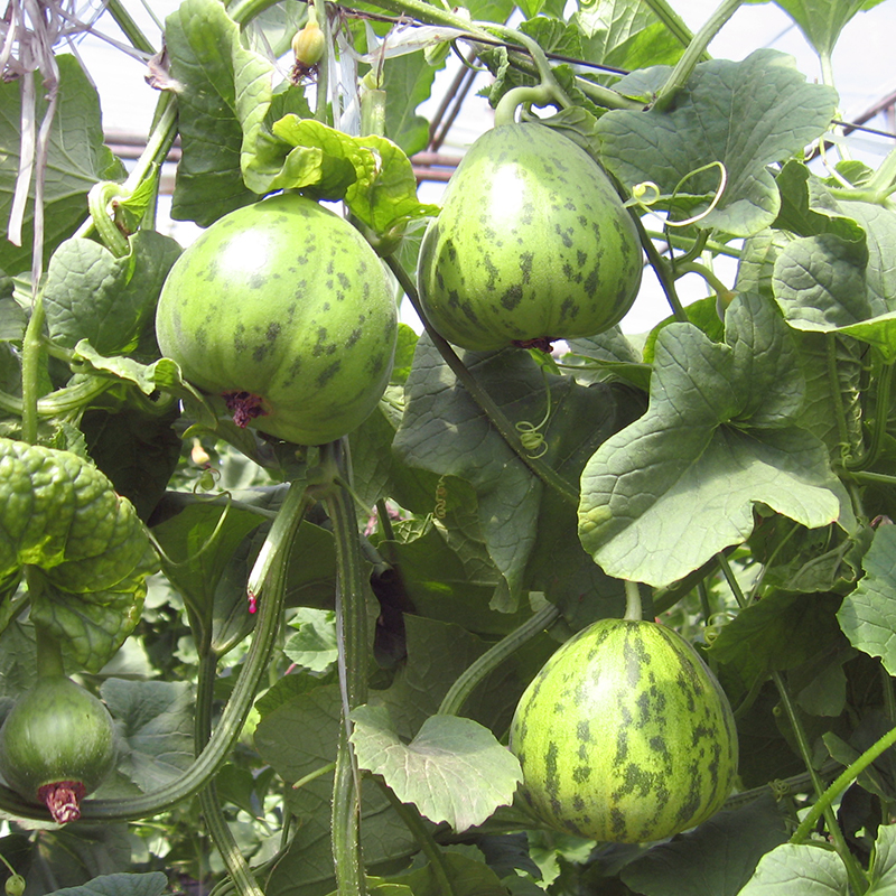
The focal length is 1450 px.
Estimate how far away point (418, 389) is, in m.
0.738
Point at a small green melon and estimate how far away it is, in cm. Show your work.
Pixel: (283, 319)
Endpoints: (207, 230), (364, 418)
Size in the image = sqrt((364 - 207)**2 + (418 - 230)**2) = 245 px
Actual size ~ 10.3 cm
Distance = focal length * actual size / size in the image = 1450 * 10.3 / 245 = 61.0 cm
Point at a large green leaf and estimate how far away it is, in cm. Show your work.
Pixel: (707, 453)
Endpoints: (610, 574), (792, 343)
Size in the image = sqrt((792 - 610)**2 + (574 - 343)**2) = 294 px
Actual size ~ 13.3 cm
Distance = focal length * actual size / size in the image = 1450 * 13.3 / 294 = 65.6 cm
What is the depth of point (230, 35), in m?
0.652
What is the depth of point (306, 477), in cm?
67.1
